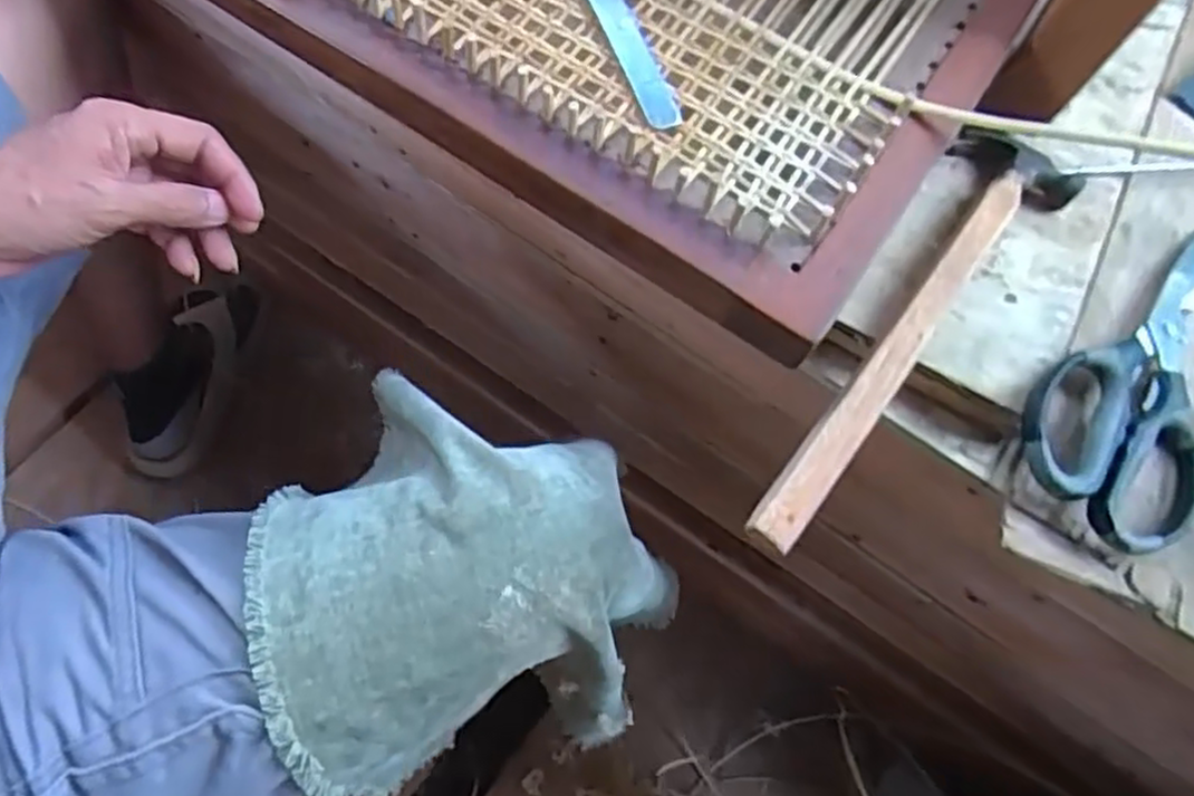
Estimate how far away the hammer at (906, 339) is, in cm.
38.1
